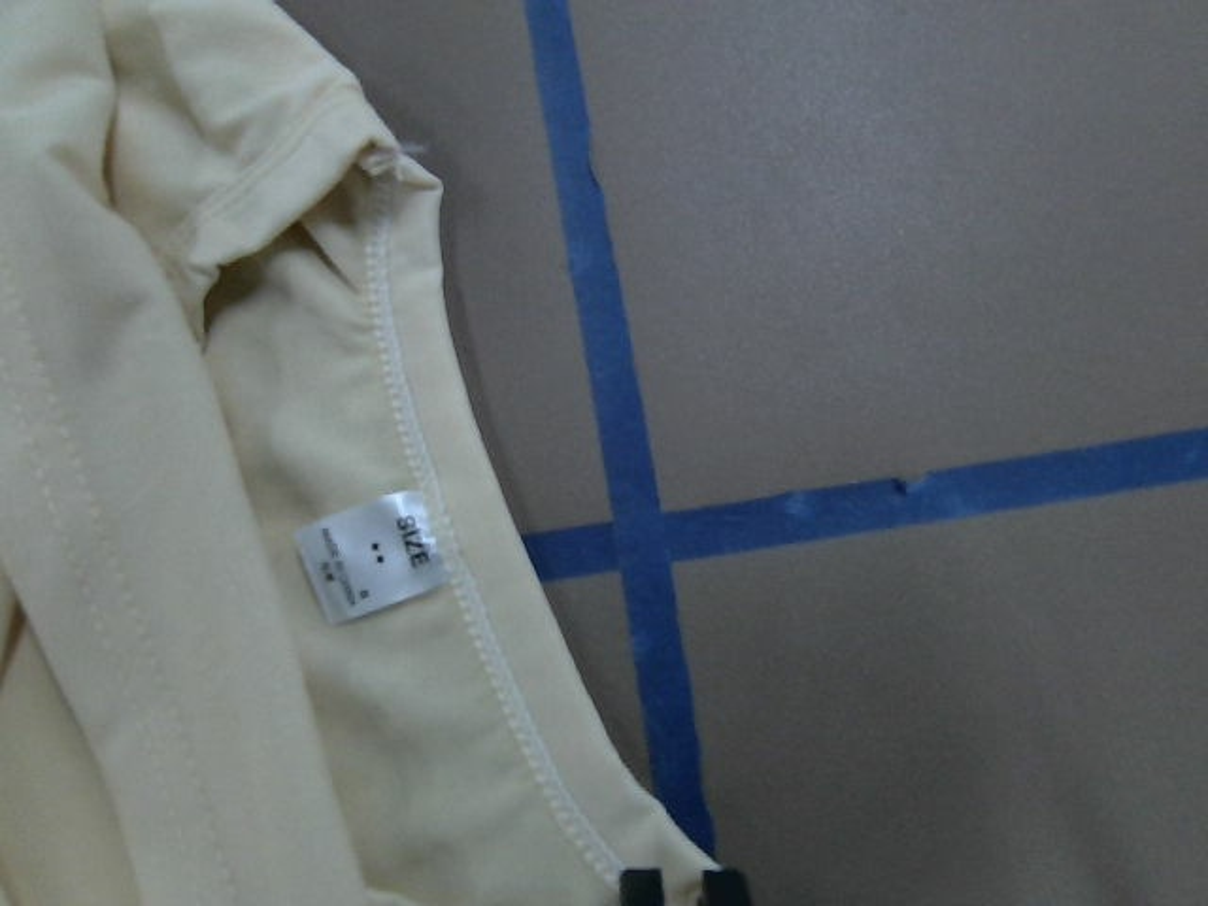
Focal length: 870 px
position of the small white label wrt camera, x right, y up, z forward, units mm?
[-46, -21, 171]
